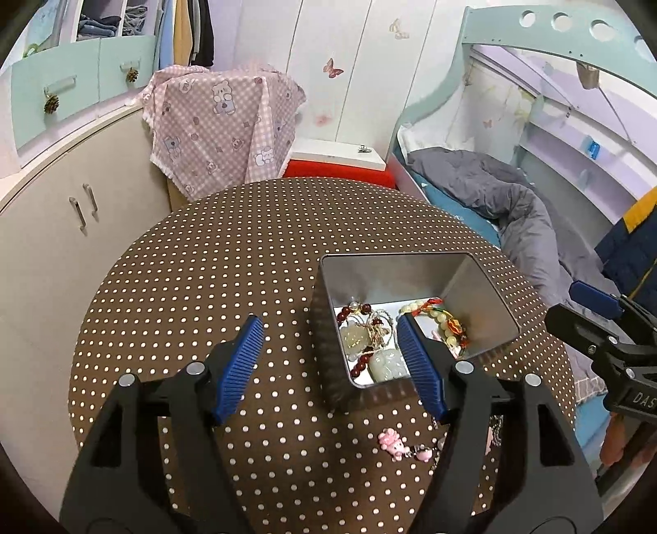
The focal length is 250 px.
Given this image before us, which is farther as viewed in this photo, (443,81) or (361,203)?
(443,81)

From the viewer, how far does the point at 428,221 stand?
359mm

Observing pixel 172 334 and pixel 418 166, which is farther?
pixel 418 166

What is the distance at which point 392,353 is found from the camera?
0.190 m

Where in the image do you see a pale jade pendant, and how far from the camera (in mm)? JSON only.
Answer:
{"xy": [386, 364], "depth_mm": 181}

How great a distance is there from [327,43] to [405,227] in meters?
1.427

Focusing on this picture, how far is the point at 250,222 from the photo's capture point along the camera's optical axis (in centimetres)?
28.7

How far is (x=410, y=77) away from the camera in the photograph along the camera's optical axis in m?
1.268

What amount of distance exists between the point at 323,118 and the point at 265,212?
4.575 ft

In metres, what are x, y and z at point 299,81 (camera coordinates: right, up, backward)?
(-0.186, 1.037, -1.262)

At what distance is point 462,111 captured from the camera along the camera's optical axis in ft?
4.614

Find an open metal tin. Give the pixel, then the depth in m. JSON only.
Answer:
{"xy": [394, 258], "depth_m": 0.188}

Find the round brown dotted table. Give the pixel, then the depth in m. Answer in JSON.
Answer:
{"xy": [205, 288], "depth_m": 0.209}

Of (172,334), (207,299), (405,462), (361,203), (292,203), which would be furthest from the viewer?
(361,203)

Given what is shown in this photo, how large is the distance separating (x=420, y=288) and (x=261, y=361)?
15.2cm

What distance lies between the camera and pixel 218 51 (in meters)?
0.975

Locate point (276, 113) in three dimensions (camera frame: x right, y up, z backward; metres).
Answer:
(-0.226, 0.590, -0.932)

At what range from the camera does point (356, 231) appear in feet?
1.021

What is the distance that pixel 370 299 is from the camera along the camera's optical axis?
22.0 centimetres

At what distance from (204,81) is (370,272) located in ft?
2.955
